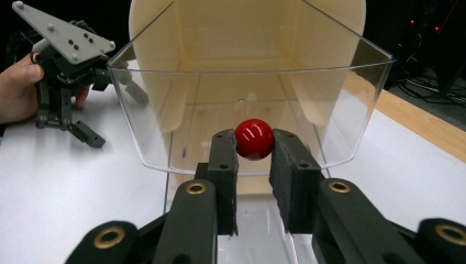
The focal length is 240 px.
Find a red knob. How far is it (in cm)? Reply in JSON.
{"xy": [254, 138], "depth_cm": 10.2}
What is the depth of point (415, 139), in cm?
31.6
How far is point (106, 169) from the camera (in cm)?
28.3
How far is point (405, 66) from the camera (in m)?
1.559
